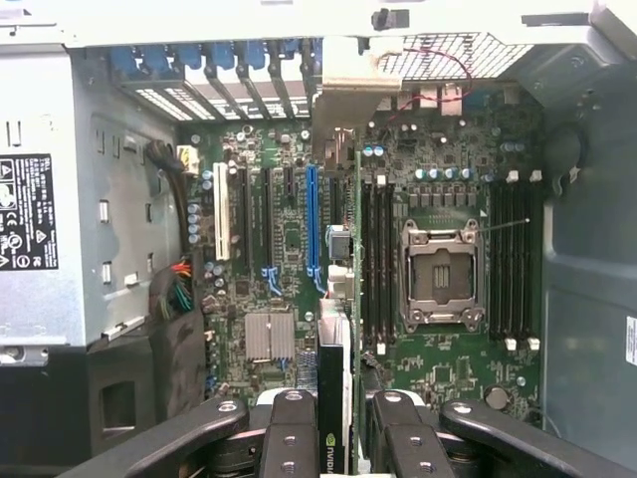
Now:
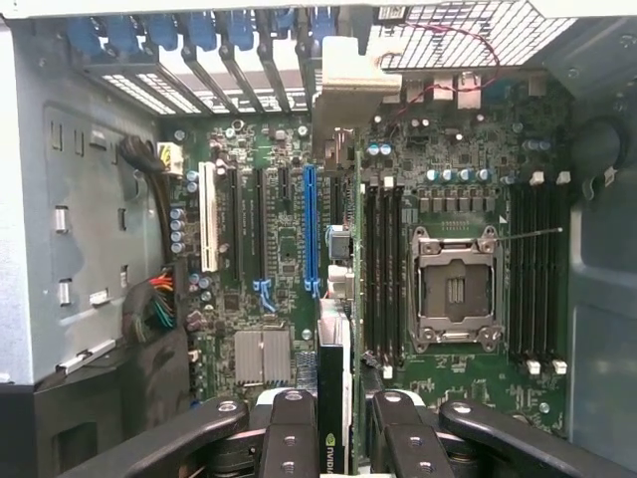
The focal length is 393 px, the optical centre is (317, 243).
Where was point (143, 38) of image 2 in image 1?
[172, 58]
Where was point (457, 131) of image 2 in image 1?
[442, 135]
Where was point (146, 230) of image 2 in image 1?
[167, 223]
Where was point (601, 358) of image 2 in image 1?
[570, 336]
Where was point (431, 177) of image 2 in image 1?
[419, 176]
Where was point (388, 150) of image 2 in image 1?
[381, 152]
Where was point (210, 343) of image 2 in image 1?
[223, 324]
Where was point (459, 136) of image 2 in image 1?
[443, 140]
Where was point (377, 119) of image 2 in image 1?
[371, 124]
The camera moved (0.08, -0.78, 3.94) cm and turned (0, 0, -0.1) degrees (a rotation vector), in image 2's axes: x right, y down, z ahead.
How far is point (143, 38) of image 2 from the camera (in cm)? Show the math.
Same point in image 1: (172, 58)
Lens distortion: small
Corrected for the turn = (172, 58) rotated by (0, 0, 0.1) degrees = (172, 58)
Disparity in x = 172 - 143 = 29 px
Pixels from centre = 172 - 317 = -145 px
Depth = (focal length * move right - pixels from centre * move ahead) / disparity = (393 * 0.08 - (-145) * 3.94) / 29 = (31.44 - (-571.3)) / 29 = 602.74 / 29 = 20.8 cm
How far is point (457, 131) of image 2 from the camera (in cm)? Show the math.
Same point in image 1: (442, 135)
Lens distortion: small
Corrected for the turn = (442, 135) rotated by (0, 0, 0.1) degrees = (442, 135)
Disparity in x = 442 - 457 = -15 px
Pixels from centre = 442 - 317 = 125 px
Depth = (focal length * move right - pixels from centre * move ahead) / disparity = (393 * 0.08 - 125 * 3.94) / (-15) = (31.44 - 492.5) / (-15) = -461.06 / (-15) = 30.7 cm
